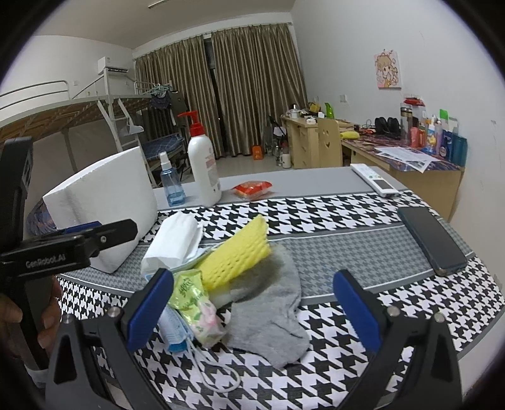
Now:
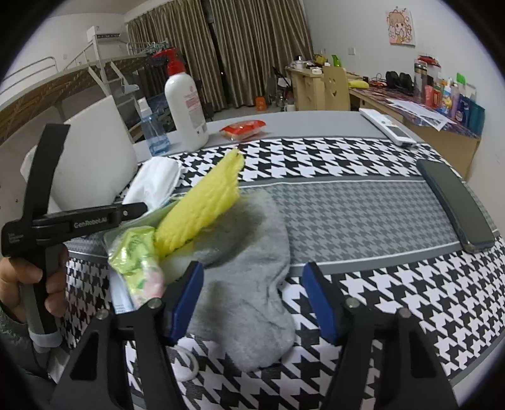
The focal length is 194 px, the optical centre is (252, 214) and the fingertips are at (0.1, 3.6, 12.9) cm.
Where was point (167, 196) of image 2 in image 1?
[195, 246]
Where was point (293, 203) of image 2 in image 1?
[299, 254]
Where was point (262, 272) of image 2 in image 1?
[282, 302]
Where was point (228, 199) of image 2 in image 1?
[265, 252]
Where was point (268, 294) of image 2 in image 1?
[288, 315]
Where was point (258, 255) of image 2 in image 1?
[279, 290]
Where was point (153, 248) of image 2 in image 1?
[202, 288]
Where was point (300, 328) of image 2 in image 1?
[311, 338]
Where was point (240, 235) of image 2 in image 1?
[264, 277]
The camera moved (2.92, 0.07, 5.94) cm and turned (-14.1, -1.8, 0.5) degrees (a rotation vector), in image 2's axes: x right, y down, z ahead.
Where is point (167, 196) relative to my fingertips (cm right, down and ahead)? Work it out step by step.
Match in image 1: (195, 246)
Lens distortion: too large to triangulate
Estimated depth ≈ 21.4 cm
Right of the camera ≈ -10.2 cm
Down from the camera ≈ -2.2 cm
From the fingertips = (right, down, depth) - fingertips = (-10.2, -2.2, 21.4) - (0.1, 3.6, 12.9) = (-10.3, -5.8, 8.5) cm
Between the fingers? no
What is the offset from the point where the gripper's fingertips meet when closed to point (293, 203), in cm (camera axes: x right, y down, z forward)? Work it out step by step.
Match in image 1: (299, 254)
Lens distortion: too large to triangulate
Estimated depth ≈ 19.2 cm
Right of the camera = (x - centre x) * depth / focal length = (293 - 252) * 19.2 / 194 = 4.1 cm
Down from the camera = (y - centre y) * depth / focal length = (203 - 214) * 19.2 / 194 = -1.1 cm
From the fingertips = (right, down, depth) - fingertips = (4.1, -1.1, 19.2) - (0.1, 3.6, 12.9) = (4.0, -4.7, 6.3) cm
Between the fingers? no
